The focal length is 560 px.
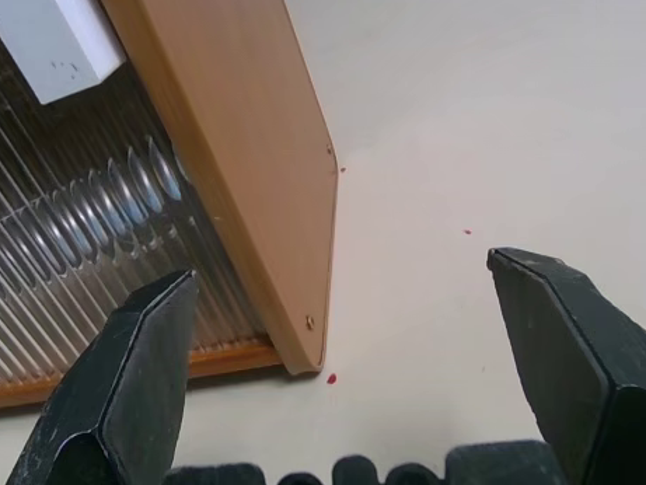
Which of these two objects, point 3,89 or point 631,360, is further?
point 3,89

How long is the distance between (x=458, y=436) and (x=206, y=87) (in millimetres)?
115

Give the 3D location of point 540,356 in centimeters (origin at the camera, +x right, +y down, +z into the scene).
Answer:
(3.3, 1.7, 8.7)

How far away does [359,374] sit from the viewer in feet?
0.577

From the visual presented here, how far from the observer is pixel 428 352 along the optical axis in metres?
0.178

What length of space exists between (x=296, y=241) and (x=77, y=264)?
75 millimetres

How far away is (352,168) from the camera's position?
28.9 centimetres

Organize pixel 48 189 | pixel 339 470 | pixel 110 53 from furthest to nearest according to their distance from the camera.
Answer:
pixel 48 189 > pixel 110 53 > pixel 339 470

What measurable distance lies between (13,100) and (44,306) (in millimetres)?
77

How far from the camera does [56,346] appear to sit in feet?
0.637

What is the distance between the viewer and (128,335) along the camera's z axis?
0.078 meters

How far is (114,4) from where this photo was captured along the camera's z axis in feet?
0.380

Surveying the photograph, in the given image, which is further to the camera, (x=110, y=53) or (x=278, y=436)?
(x=278, y=436)

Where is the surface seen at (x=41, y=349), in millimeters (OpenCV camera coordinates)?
(-105, 40, 195)

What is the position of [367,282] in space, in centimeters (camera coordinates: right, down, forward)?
(1.7, 1.5, 21.3)

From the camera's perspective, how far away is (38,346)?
194 mm

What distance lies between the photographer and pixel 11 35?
116mm

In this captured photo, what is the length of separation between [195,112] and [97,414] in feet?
0.280

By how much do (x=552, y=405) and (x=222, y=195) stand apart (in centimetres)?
9.6

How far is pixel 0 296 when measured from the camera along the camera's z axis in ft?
0.593

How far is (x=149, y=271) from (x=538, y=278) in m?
0.122

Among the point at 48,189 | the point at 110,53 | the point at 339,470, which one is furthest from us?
the point at 48,189

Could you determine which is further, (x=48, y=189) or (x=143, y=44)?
(x=48, y=189)
